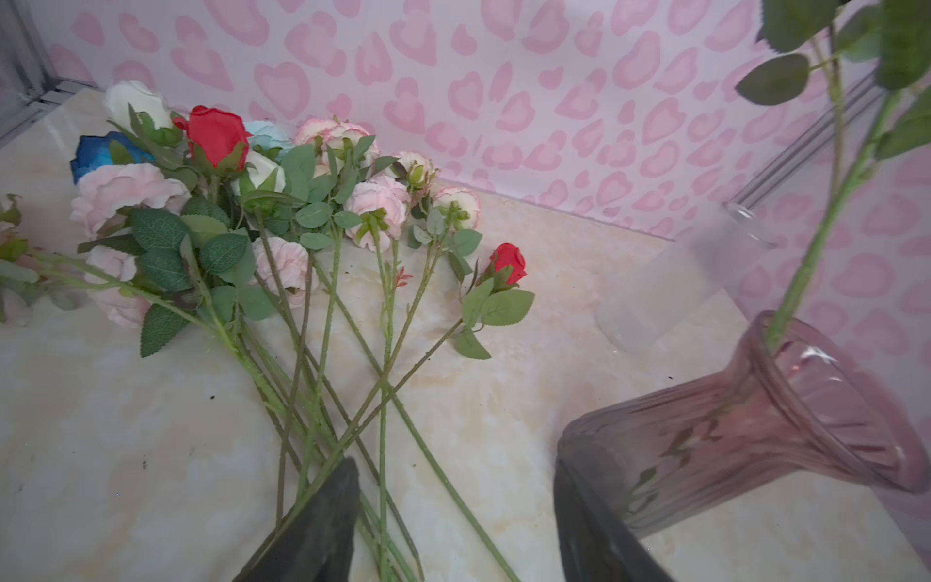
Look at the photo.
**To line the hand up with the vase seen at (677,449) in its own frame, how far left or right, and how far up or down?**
Right: 161 mm / down: 110 mm

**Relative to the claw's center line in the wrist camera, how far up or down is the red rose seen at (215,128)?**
Up: 79 mm

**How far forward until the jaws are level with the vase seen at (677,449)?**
96 mm

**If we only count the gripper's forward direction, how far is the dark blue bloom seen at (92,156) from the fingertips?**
263 mm

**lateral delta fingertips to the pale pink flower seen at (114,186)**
Left: 255 mm

